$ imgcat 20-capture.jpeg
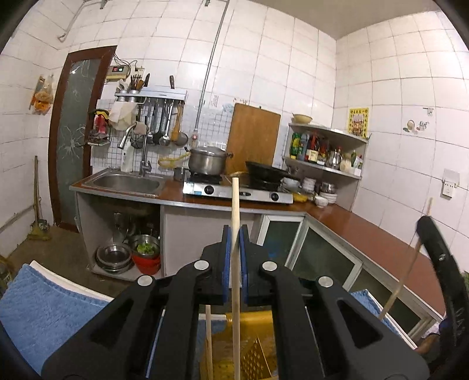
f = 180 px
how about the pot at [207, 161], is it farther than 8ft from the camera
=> no
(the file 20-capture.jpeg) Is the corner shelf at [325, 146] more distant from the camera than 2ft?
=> yes
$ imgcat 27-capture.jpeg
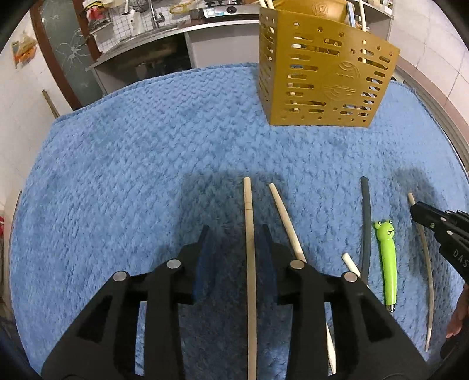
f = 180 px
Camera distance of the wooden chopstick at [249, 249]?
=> 0.4ft
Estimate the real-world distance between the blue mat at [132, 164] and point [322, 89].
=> 0.7ft
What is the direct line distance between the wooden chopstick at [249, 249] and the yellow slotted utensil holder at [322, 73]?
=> 0.6ft
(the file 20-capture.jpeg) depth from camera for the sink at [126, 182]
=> 3.3ft
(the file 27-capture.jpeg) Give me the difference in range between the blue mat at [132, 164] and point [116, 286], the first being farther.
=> 0.4ft
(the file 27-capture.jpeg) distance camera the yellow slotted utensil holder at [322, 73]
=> 0.4ft
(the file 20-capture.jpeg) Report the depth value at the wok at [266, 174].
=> 3.9ft
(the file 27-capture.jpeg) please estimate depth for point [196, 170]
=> 0.5ft
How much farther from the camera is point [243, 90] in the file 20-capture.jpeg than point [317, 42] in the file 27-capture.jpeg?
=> 4.2ft
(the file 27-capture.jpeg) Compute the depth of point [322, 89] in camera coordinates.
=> 0.5ft
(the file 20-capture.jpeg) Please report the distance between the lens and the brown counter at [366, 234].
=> 2.9ft
